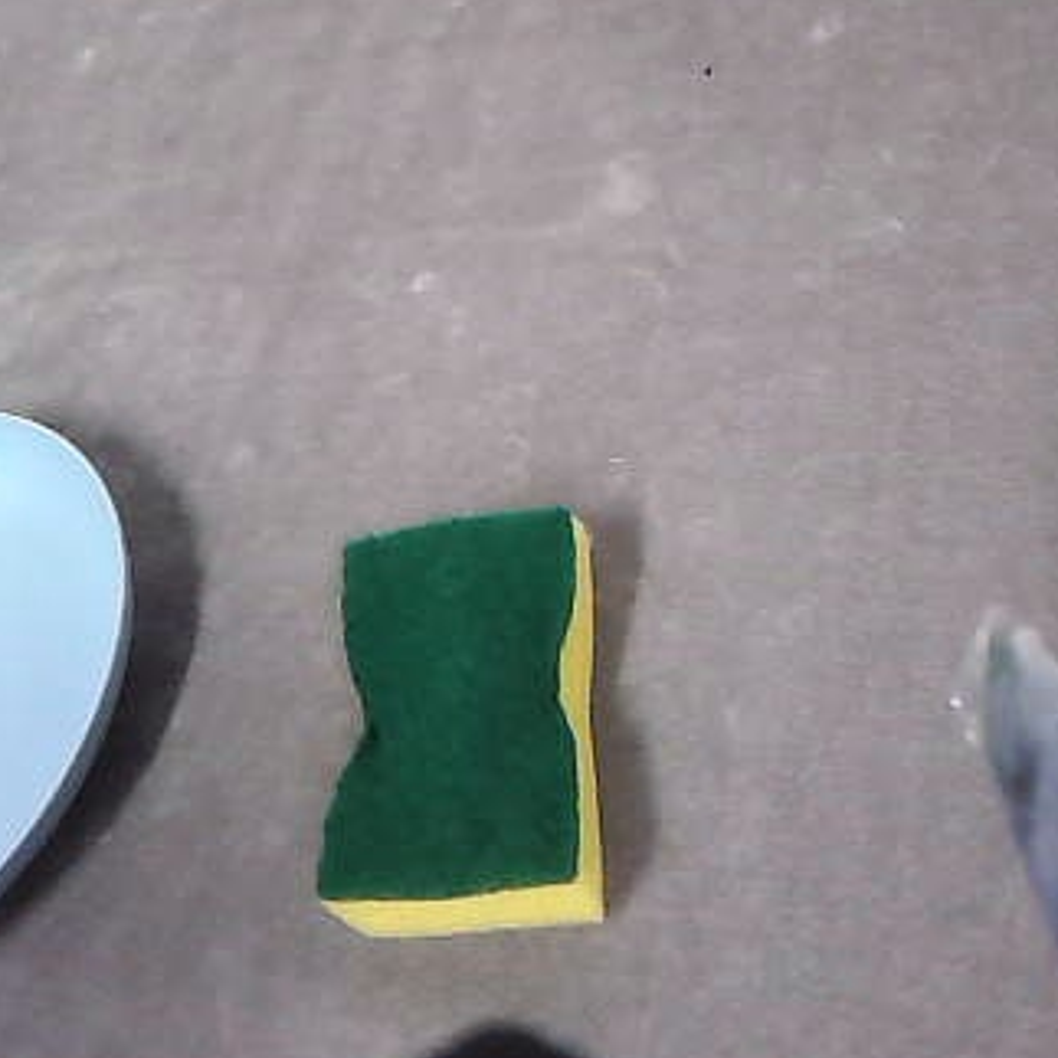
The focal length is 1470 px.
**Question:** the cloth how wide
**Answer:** Width-wise, the cloth comes in at 6.0 cm.

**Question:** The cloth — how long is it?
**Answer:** Physically, the cloth is about 10.4 cm in length.

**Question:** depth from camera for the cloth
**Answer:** In this image, the depth of the cloth is roughly 36.7 cm.

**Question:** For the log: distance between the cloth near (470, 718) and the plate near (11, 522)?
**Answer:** The actual distance between the cloth and the plate is close to 20.7 cm.

